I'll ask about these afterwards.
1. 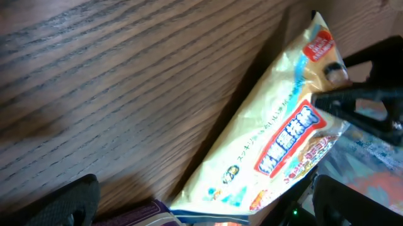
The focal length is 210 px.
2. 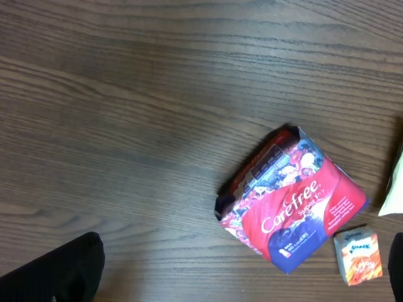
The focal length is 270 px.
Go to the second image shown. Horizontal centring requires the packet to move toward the left.
